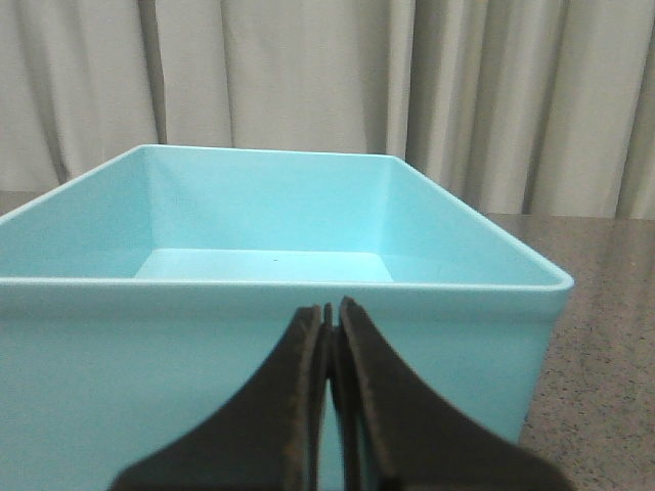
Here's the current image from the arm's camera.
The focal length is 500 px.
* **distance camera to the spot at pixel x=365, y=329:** 106 millimeters
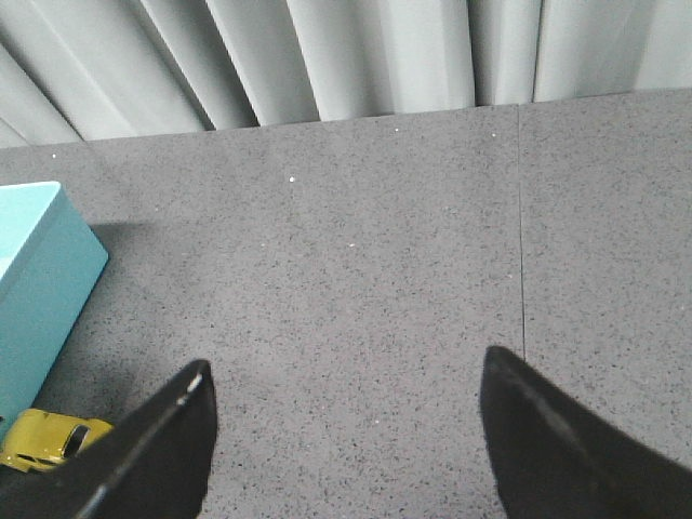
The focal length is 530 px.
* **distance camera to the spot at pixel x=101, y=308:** 530 millimeters
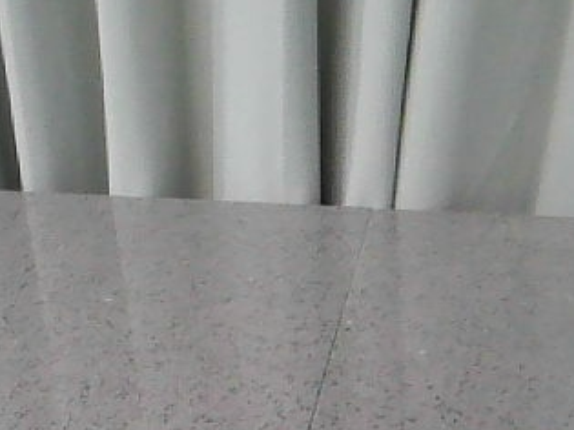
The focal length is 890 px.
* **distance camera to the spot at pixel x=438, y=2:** 670 millimeters
